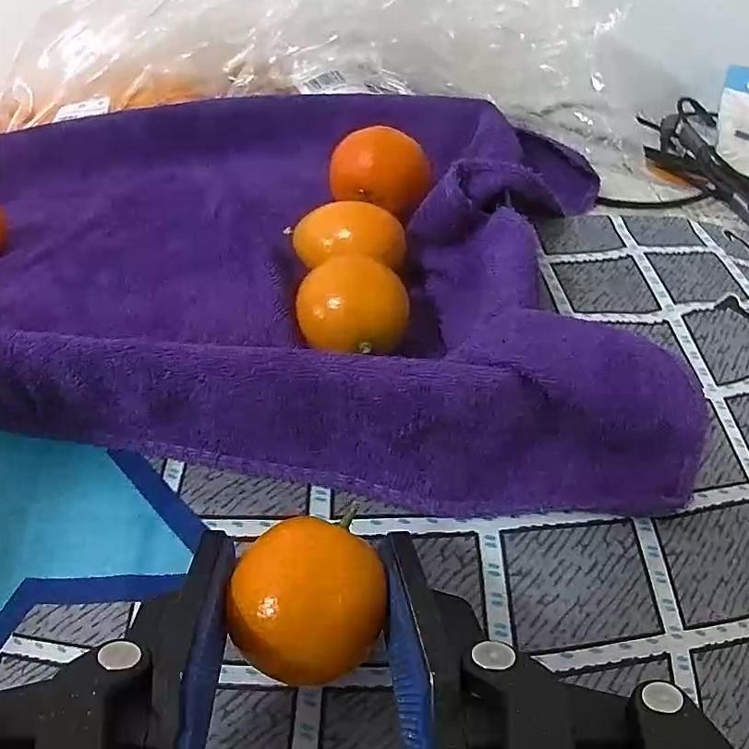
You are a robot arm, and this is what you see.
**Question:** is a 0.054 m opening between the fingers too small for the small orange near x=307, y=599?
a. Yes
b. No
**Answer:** b

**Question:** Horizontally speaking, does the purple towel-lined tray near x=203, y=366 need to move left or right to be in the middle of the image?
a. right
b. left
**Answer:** a

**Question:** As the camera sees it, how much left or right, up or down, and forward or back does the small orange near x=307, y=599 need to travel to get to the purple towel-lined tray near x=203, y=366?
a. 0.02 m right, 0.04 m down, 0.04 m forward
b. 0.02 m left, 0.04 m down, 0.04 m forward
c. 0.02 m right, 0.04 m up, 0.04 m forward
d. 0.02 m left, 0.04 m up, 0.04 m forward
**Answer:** d

